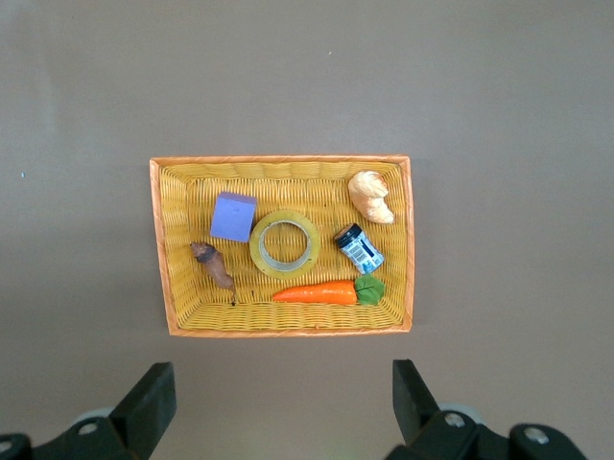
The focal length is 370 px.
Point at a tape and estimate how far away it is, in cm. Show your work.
Location: (282, 270)
Endpoints: (253, 229), (316, 260)
Span in the image = sqrt((316 - 253)^2 + (260 - 229)^2) = 70 px
Physical span: about 11.5 cm
Depth = focal length * physical span / span in the image = 370 * 11.5 / 70 = 60.8 cm
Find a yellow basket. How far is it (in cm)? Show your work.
Location: (303, 184)
Endpoints: (157, 247), (414, 244)
Span in the image = sqrt((414 - 157)^2 + (247 - 244)^2) = 257 px
Physical span: about 39.5 cm
Depth = focal length * physical span / span in the image = 370 * 39.5 / 257 = 56.9 cm
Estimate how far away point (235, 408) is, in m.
0.68
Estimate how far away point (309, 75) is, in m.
0.60
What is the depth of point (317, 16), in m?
0.59
